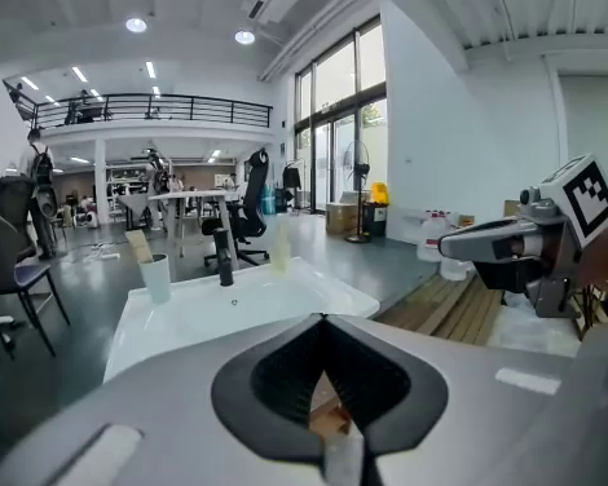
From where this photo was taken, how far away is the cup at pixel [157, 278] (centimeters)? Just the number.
43.2
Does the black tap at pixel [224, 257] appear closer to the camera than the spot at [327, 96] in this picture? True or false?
True.
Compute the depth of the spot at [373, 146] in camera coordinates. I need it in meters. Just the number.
3.125
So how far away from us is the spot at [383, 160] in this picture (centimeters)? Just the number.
301.6
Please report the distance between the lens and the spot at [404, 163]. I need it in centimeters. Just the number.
243.9
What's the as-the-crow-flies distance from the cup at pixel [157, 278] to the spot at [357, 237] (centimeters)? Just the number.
257.4
